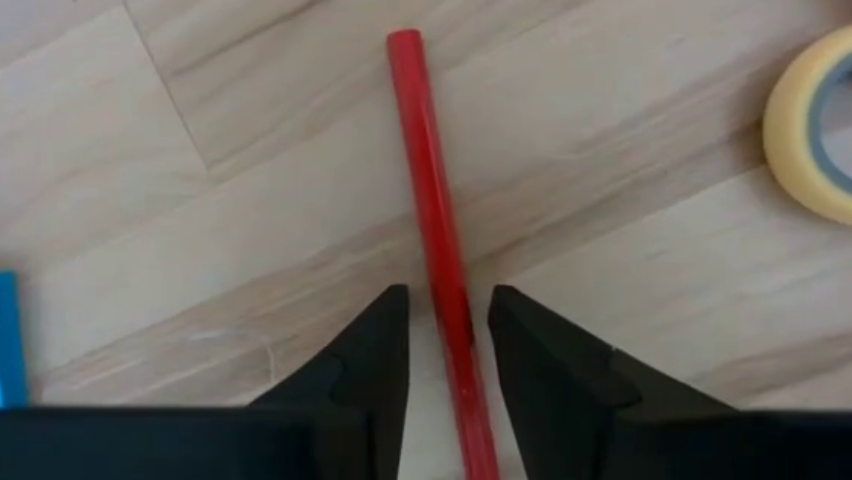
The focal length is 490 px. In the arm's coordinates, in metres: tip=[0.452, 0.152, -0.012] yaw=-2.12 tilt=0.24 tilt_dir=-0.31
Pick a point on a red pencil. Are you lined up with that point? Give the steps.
Red pencil: at (433, 251)
Spot straight below the gripper: (449, 304)
Offset right in the image ≈ -0.003 m
Offset up in the image ≈ 0.013 m
Image right, in the arm's axes = (cos(yaw), sin(yaw)) = (cos(-2.12), sin(-2.12)) = (-0.522, -0.853)
Image up, in the arm's axes = (-sin(yaw), cos(yaw)) = (0.853, -0.522)
Move = offset right × image right + offset up × image up = -0.003 × (-0.522, -0.853) + 0.013 × (0.853, -0.522) = (0.013, -0.004) m
Goal = tip + move = (0.452, 0.152) + (0.013, -0.004) = (0.465, 0.148) m
Distance to move = √(0.013² + (-0.004)²) = 0.014 m
Lined up (within 0.02 m)? 0.014 < 0.02, so yes
